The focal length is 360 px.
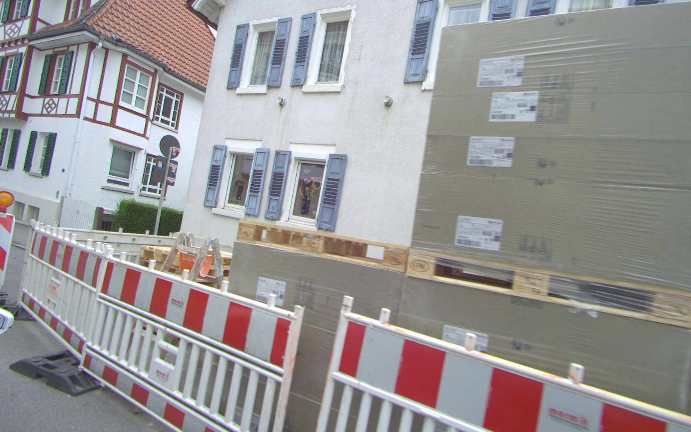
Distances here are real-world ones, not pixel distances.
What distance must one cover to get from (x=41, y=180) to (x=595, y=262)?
17.6m

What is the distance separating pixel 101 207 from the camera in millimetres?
13439

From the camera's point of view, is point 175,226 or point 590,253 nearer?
point 590,253

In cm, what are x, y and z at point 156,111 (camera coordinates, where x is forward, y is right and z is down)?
(1525, -818, -474)

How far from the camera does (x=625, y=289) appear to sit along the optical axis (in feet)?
5.15

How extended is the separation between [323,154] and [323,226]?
4.93ft

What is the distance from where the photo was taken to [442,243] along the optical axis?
73.5 inches

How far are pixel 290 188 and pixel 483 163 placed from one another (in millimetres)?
6436

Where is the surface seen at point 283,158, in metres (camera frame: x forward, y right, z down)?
(7.95, -1.44, -1.45)

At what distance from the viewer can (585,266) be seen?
5.24 feet

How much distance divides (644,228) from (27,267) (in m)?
9.80

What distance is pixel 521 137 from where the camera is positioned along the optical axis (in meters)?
1.75

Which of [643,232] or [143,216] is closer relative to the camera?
[643,232]

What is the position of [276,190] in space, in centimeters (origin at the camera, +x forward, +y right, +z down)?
(799, -158, -77)

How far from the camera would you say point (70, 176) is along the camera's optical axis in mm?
12764

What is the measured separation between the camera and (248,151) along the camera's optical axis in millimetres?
8563

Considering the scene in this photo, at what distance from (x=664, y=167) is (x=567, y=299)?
2.80 ft

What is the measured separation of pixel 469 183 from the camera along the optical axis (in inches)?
72.6

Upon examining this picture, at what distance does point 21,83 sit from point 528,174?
1951 cm

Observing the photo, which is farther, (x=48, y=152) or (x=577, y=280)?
(x=48, y=152)

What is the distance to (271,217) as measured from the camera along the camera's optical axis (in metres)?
7.96

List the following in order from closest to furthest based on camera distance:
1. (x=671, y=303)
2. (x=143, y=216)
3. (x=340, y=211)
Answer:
(x=671, y=303), (x=340, y=211), (x=143, y=216)

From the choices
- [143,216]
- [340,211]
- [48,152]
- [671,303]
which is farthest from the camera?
[48,152]
